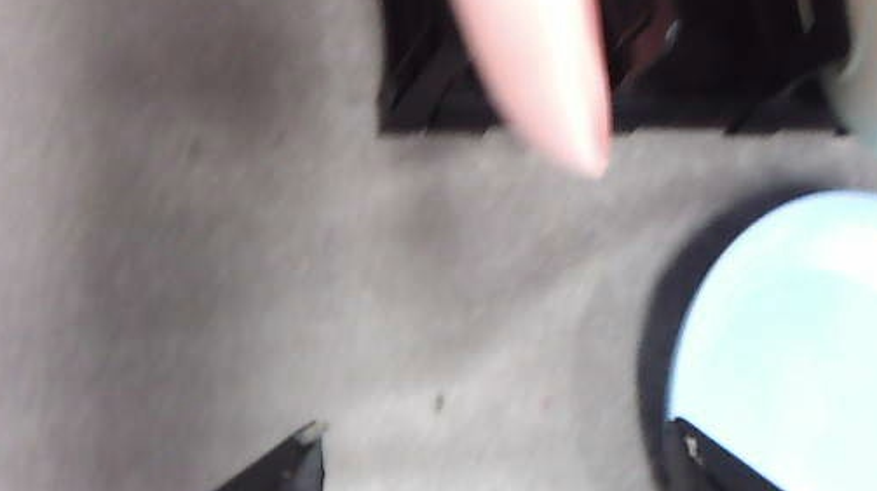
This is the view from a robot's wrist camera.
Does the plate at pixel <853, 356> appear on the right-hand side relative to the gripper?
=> Yes.
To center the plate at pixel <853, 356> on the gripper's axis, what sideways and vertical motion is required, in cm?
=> Right: 16.1 centimeters and down: 9.8 centimeters.
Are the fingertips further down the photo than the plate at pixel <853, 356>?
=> Yes.
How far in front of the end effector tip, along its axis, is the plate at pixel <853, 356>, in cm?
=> Around 21.7 centimeters.
